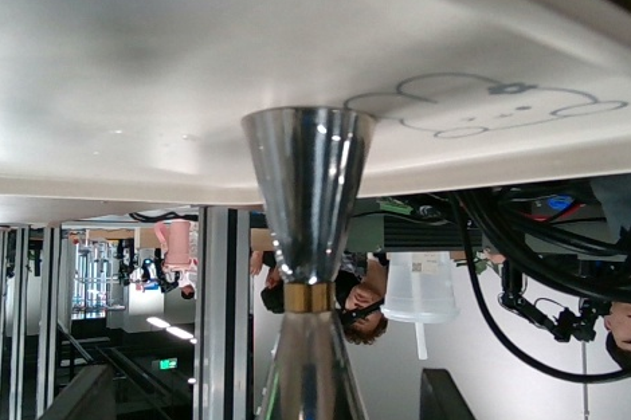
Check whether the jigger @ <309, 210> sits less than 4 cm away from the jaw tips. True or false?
False

